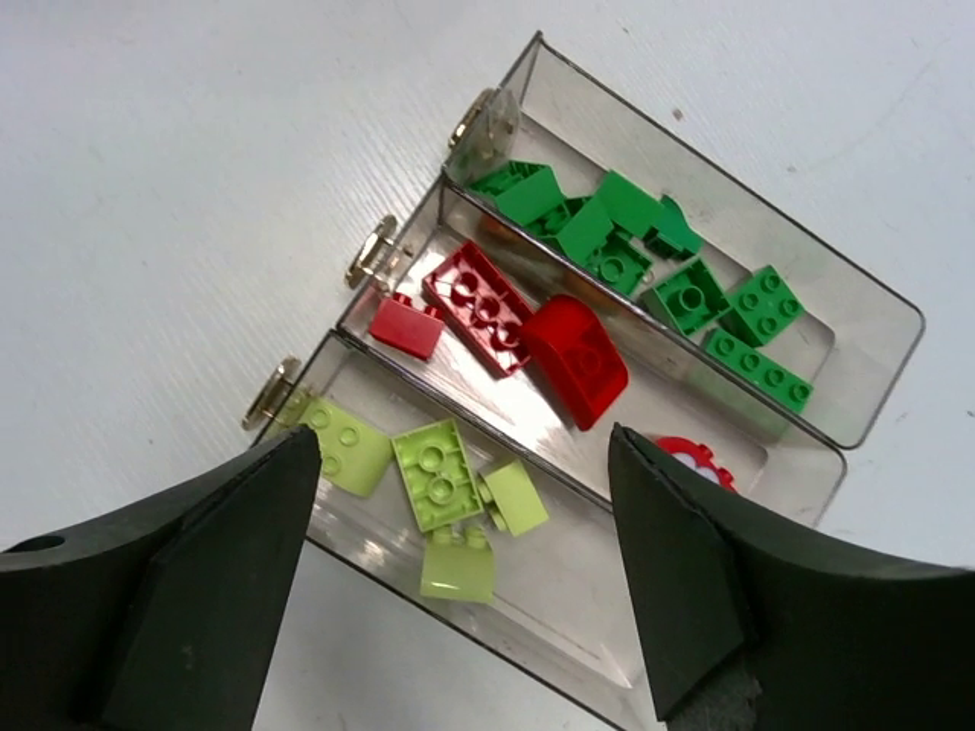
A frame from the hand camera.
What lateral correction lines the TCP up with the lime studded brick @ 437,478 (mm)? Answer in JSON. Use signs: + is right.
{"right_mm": -18}

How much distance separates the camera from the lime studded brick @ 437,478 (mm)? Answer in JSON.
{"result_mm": 286}

